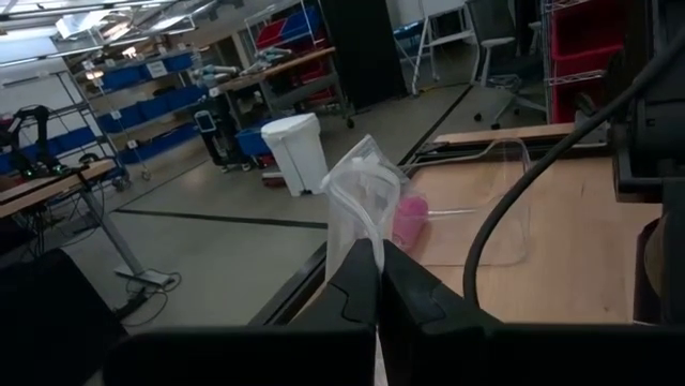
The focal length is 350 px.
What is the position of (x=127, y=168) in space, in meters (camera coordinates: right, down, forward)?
(-3.102, -0.389, 4.919)

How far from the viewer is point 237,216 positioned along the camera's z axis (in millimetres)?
2922

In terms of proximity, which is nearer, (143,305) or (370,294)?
(370,294)

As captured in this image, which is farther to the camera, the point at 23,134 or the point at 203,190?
the point at 203,190

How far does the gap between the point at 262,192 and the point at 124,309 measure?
147.3 centimetres

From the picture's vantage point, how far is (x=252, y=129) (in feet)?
10.64

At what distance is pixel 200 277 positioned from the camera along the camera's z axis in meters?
2.22

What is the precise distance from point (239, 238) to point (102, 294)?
101.4cm

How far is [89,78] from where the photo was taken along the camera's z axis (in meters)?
4.62

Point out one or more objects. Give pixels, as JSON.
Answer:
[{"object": "clear plastic zip bag", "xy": [359, 198]}]

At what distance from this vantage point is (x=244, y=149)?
10.807ft

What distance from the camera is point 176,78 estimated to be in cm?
531.6

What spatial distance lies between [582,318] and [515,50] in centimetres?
282.7

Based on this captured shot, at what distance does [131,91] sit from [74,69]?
68.1cm

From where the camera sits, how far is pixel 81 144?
452.5 centimetres

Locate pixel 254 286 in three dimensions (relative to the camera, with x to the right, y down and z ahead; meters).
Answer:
(-0.511, 0.511, 1.952)

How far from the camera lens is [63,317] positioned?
1551 millimetres
